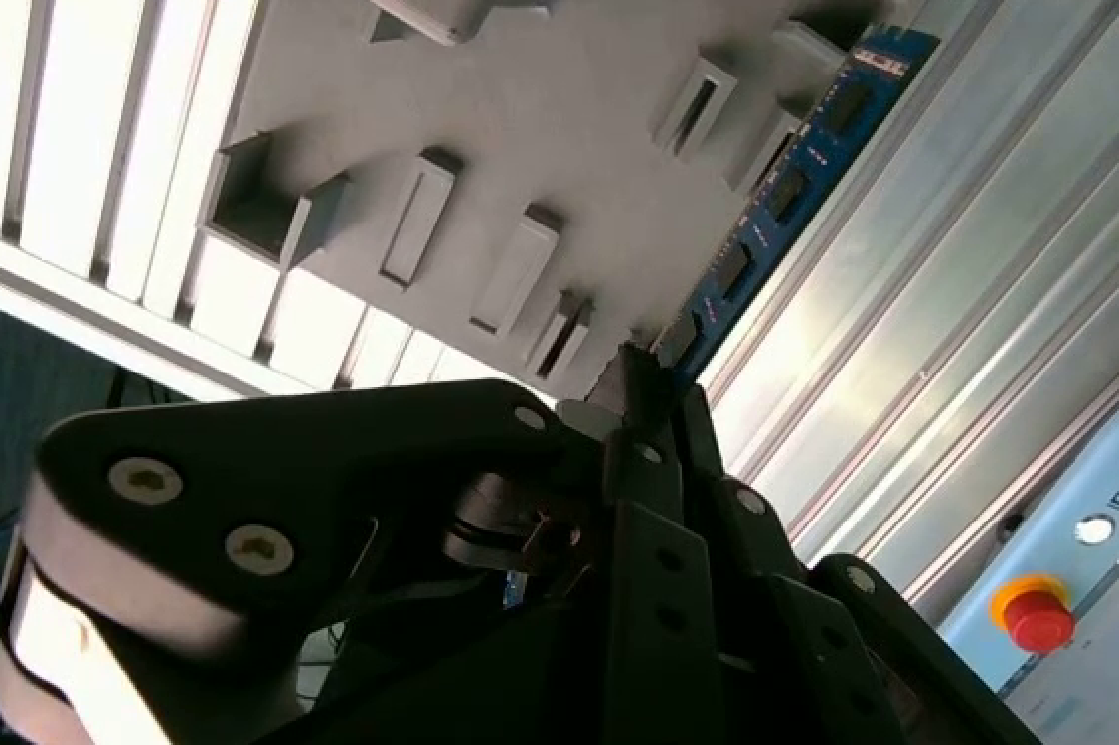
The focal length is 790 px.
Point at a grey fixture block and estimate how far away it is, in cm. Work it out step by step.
Location: (706, 90)
Endpoints: (671, 151), (719, 66)
Span in the image = √((719 − 671)² + (151 − 66)²) = 98 px
Actual span ≈ 3.7 cm
Depth = focal length × actual span ÷ span in the image = 790 × 3.7 ÷ 98 = 29.8 cm
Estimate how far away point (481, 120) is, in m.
0.310
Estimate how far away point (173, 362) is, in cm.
38.1
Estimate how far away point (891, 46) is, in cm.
13.6
